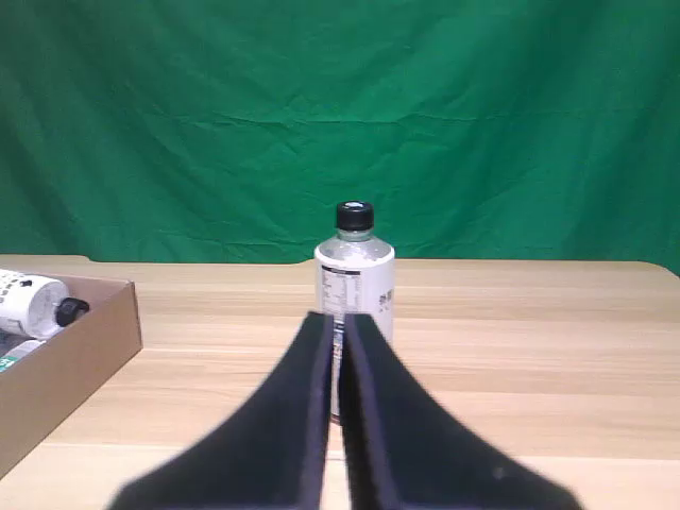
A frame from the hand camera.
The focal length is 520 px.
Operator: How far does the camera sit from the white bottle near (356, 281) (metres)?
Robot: 0.402 m.
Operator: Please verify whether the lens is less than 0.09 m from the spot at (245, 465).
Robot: Yes.
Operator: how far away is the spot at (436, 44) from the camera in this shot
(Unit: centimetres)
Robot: 93.7 cm.
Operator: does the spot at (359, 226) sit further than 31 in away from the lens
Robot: No.
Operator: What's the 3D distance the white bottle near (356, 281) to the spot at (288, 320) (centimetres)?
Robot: 24.8 cm.
